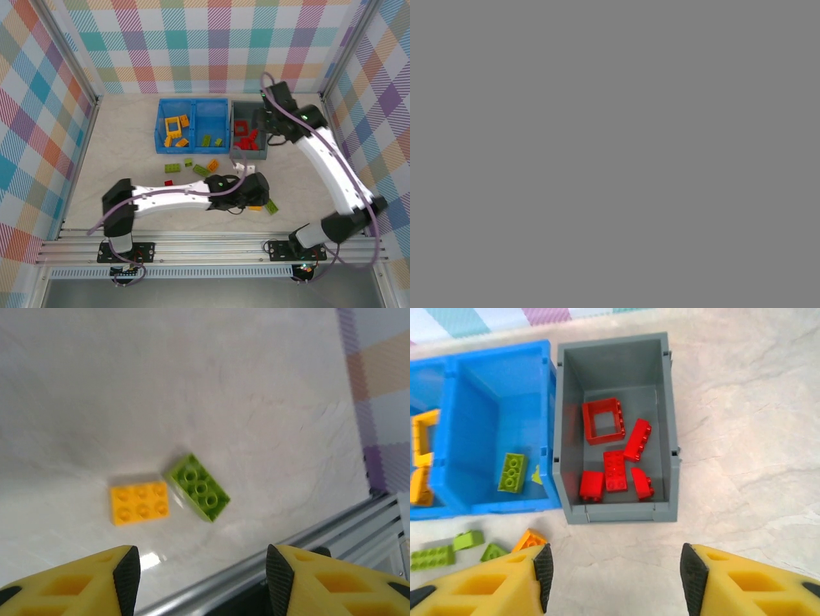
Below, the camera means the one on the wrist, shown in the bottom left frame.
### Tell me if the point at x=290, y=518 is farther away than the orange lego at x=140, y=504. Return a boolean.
True

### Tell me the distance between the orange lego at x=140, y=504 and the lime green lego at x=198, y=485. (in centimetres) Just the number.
5.9

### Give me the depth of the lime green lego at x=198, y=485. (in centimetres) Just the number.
24.5

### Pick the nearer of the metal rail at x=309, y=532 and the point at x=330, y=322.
metal rail at x=309, y=532

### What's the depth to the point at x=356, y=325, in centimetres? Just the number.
45.5

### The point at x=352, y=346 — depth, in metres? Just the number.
0.467

